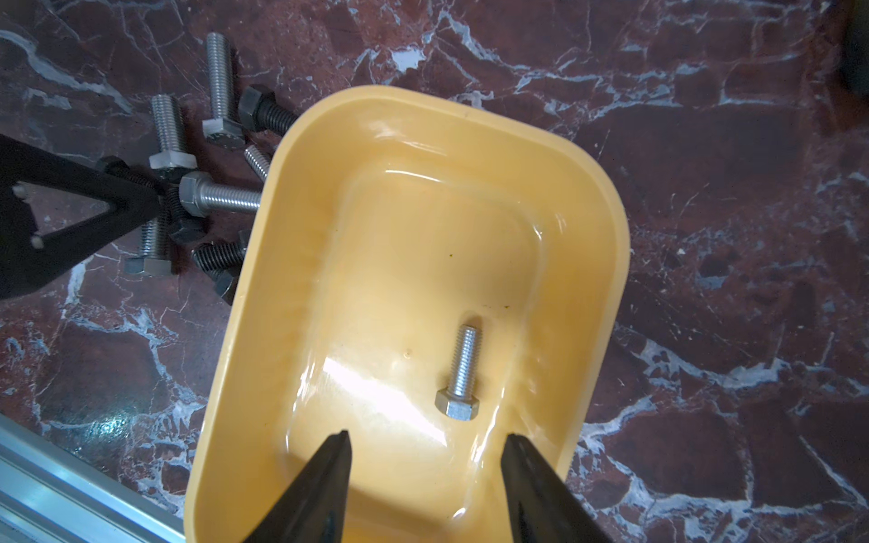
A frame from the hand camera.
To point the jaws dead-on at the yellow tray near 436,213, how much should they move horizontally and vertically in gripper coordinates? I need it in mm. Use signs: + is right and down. 6, -32
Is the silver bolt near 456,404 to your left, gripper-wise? No
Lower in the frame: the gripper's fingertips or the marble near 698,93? The gripper's fingertips
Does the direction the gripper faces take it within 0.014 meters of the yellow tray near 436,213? No
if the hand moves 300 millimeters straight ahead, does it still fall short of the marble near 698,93 No
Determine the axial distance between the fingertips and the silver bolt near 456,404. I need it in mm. 64
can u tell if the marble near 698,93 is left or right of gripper right
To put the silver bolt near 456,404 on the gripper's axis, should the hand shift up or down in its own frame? down
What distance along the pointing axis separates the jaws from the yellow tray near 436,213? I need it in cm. 12.9
